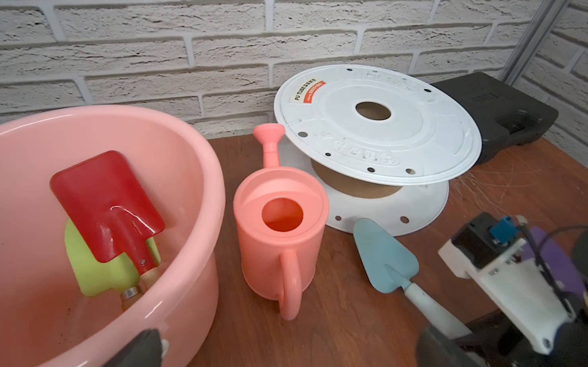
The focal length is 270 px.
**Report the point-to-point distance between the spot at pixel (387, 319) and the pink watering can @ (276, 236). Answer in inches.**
~7.0 inches

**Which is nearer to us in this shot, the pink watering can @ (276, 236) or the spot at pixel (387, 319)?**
Going with the pink watering can @ (276, 236).

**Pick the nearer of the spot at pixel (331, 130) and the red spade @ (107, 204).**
It looks like the red spade @ (107, 204) is nearer.

